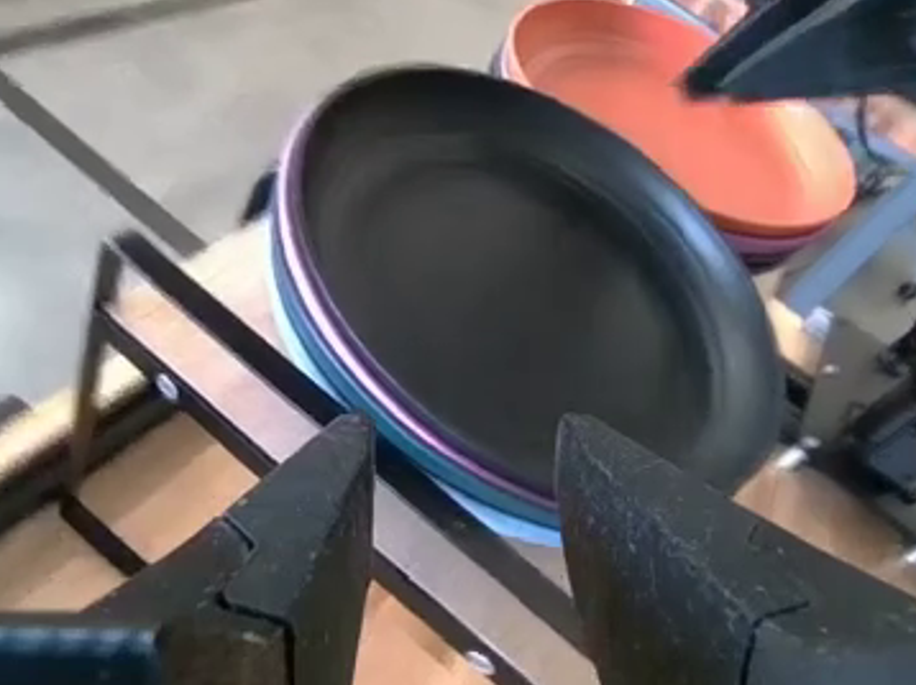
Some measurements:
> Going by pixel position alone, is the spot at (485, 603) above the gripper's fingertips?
no
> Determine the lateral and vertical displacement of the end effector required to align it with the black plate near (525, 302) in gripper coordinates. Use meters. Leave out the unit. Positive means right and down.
(0.034, 0.046)
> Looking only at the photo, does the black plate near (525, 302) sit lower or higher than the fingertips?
higher
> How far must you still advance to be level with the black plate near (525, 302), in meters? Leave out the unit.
0.191
